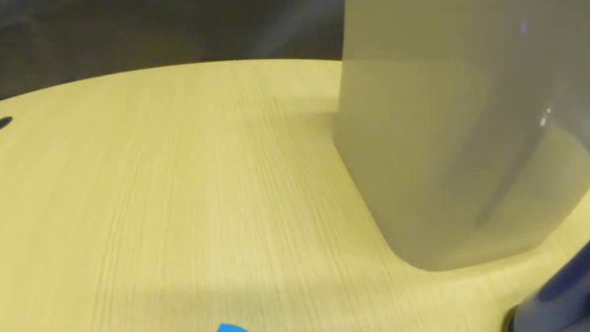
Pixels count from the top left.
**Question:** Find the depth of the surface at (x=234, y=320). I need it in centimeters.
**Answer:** 14.5cm

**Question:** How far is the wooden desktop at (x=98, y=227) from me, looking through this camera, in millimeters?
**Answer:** 189mm

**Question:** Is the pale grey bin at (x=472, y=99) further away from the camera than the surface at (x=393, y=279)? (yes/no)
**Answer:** no

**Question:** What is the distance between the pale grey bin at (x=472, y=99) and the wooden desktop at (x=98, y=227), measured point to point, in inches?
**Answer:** 9.6in

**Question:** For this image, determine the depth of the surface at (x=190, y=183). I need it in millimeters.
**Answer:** 240mm

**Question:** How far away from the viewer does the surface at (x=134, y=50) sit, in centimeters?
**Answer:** 48.6cm

